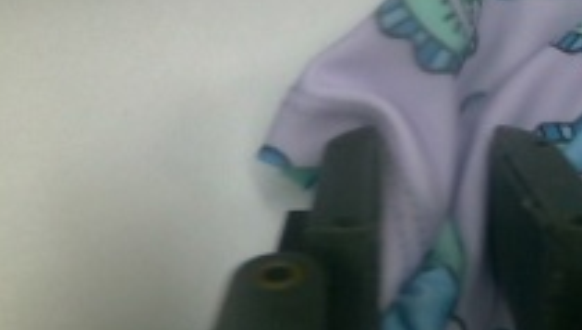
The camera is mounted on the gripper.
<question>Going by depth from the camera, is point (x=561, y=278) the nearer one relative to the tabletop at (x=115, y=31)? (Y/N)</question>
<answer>Y.</answer>
